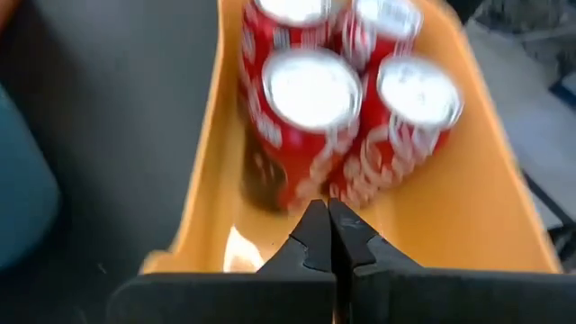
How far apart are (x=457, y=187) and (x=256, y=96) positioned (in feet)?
0.490

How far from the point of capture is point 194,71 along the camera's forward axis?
306 mm

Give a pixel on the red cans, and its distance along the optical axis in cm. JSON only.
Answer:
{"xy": [310, 98], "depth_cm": 15.3}

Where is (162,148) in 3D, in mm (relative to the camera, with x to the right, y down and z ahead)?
(-113, -13, 255)

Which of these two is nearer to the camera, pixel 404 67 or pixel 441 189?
pixel 404 67

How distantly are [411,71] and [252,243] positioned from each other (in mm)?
165

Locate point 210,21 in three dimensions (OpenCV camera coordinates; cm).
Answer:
(-9.8, -17.1, 35.0)

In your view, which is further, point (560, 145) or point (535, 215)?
point (560, 145)

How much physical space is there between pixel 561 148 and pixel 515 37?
3.155ft

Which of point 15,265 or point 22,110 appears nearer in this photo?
point 15,265

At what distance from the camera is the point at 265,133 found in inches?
6.14

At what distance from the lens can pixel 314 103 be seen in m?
0.152

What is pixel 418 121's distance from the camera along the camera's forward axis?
162 mm

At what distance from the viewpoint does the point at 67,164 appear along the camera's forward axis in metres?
0.231

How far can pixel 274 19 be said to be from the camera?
18.8 cm

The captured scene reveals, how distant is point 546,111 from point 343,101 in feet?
7.054

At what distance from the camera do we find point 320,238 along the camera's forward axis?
0.242ft

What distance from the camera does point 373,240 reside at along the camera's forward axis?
2.84 inches
